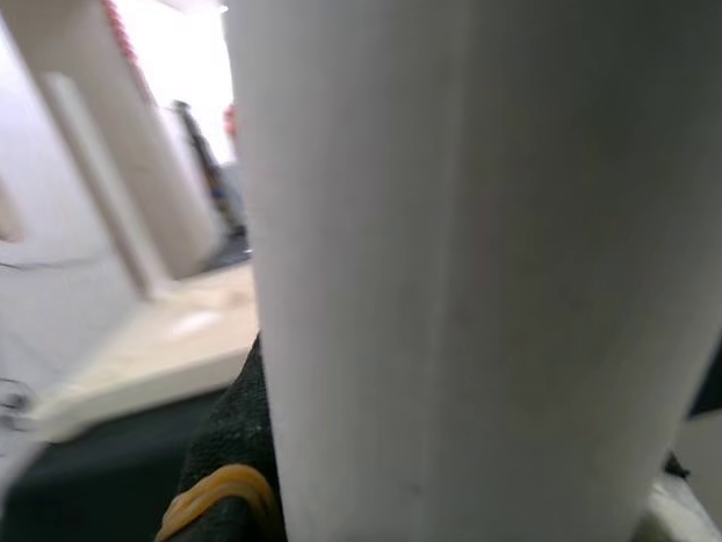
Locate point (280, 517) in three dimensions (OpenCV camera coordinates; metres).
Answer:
(-0.011, 0.035, 0.066)

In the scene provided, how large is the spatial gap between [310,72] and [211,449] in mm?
50

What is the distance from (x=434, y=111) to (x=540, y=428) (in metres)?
0.037

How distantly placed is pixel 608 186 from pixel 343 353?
0.032 metres

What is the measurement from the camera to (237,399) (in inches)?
2.71

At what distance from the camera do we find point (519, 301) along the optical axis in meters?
0.047

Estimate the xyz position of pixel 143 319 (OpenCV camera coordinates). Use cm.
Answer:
(-32.7, 7.3, 70.5)

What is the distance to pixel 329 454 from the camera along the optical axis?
0.062 meters

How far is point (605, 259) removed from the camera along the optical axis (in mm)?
46

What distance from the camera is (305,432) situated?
0.063 meters

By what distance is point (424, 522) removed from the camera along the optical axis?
0.060m

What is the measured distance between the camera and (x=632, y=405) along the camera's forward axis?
55mm

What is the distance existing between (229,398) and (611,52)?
63 mm

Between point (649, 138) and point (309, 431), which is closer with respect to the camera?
point (649, 138)

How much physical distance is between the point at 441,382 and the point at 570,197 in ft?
0.076

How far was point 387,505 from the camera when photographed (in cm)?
6.1

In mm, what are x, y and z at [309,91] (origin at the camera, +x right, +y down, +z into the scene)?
(-5, -18, 47)

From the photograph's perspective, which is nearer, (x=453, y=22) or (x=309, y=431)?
(x=453, y=22)

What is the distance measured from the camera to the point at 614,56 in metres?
0.039
